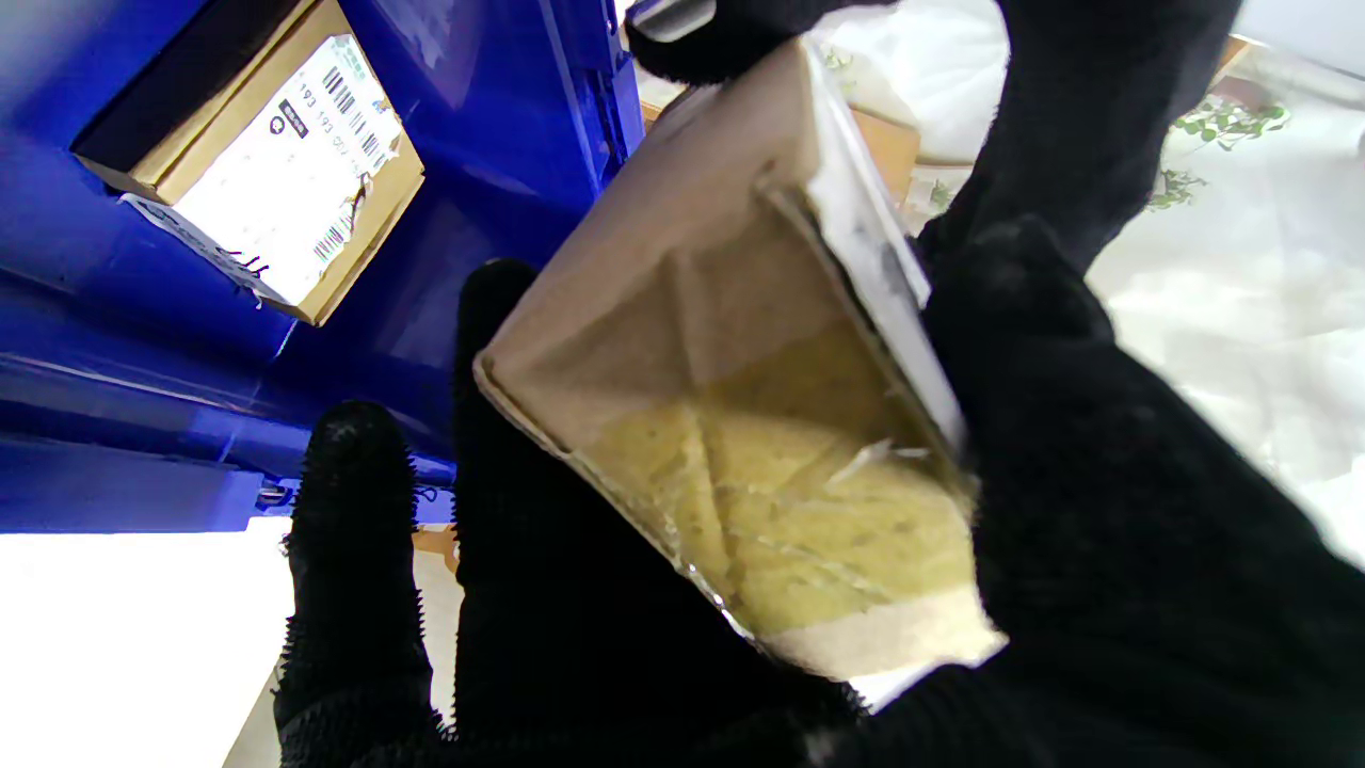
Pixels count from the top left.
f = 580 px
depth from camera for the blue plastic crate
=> 22.7 cm.
